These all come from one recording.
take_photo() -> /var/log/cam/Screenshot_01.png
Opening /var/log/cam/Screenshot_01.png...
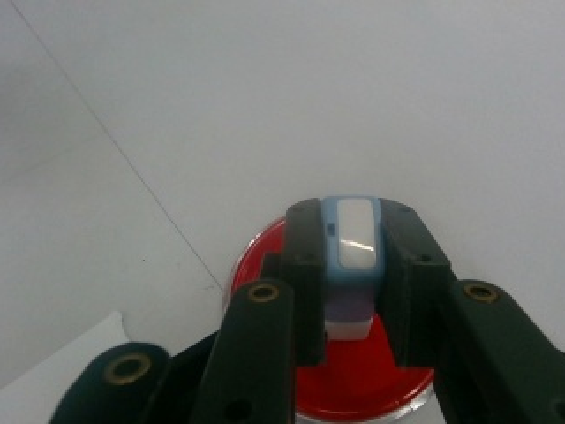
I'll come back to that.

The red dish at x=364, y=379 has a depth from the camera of 11.5 centimetres.
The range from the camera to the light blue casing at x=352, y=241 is 8.8 centimetres.
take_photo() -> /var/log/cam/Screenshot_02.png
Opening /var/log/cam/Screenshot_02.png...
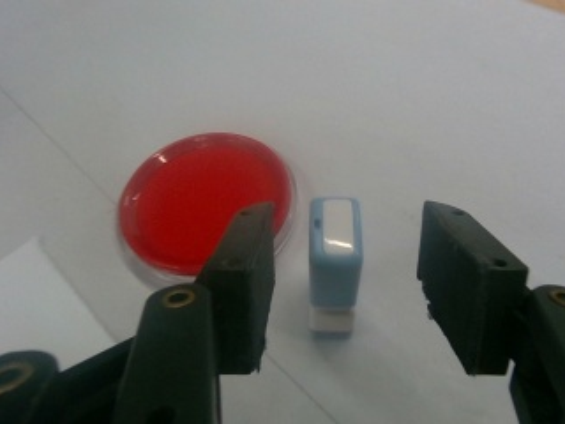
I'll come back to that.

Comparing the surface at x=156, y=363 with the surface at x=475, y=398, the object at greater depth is the surface at x=475, y=398.
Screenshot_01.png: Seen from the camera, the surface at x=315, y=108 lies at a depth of 20.4 centimetres.
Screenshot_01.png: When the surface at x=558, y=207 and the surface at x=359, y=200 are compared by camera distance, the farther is the surface at x=558, y=207.
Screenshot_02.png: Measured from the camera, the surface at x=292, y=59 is 24.6 centimetres away.
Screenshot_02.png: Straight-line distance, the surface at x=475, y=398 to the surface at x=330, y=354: 5.3 centimetres.
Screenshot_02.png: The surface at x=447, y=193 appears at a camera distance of 17.7 centimetres.
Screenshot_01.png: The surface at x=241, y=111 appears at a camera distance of 20.7 centimetres.
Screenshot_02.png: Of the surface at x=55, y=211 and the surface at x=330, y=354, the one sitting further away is the surface at x=55, y=211.
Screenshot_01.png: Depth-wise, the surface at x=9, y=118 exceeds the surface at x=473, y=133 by 3.4 centimetres.
